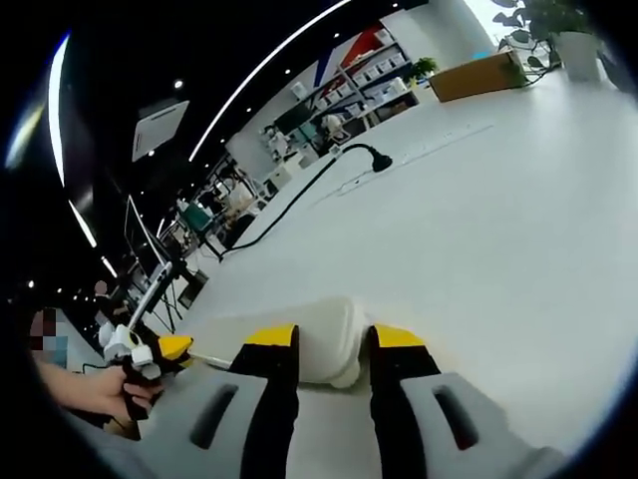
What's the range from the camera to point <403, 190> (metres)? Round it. It's 0.25m away.
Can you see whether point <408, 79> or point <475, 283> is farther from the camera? The farther one is point <408, 79>.
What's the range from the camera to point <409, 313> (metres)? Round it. It's 0.12m away.
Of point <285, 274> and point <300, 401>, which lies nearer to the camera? Should be point <300, 401>.
